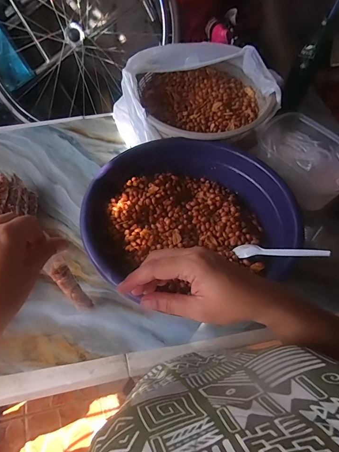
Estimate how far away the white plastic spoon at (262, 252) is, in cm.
46.9
